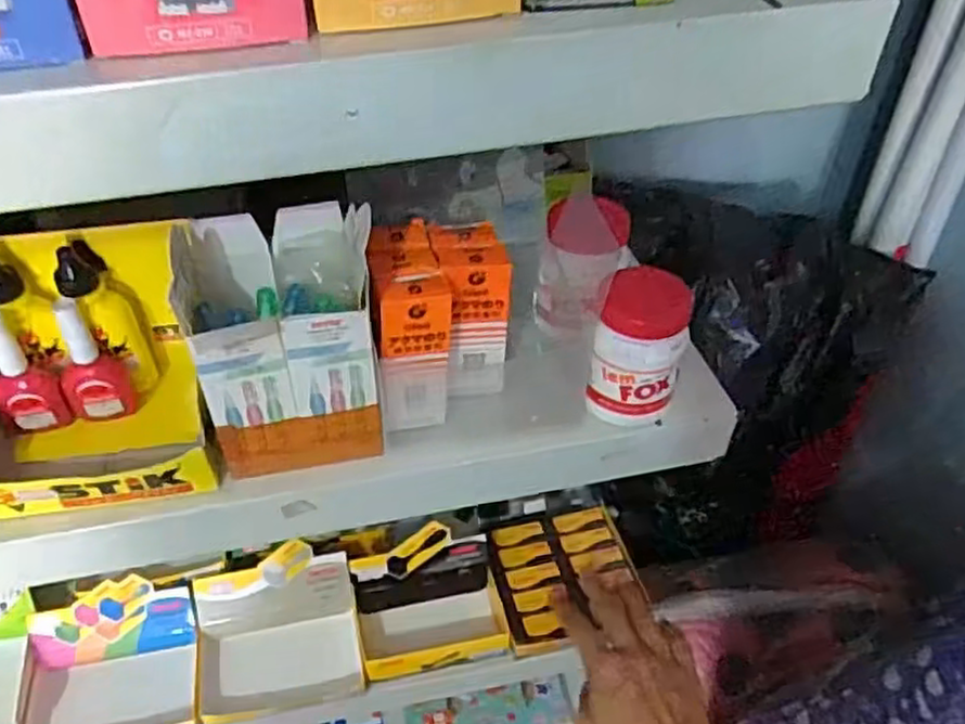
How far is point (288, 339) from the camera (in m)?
0.404
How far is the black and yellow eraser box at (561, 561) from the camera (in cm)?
71.2
